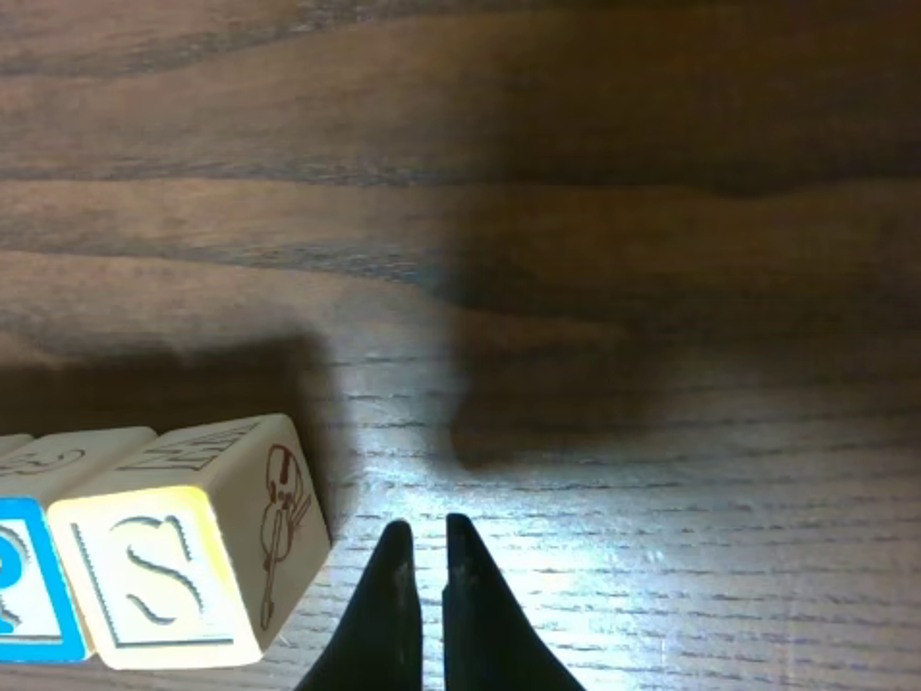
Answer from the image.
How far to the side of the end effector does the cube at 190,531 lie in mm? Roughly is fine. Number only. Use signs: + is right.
-32
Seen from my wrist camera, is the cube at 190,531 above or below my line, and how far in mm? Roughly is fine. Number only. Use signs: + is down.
-9
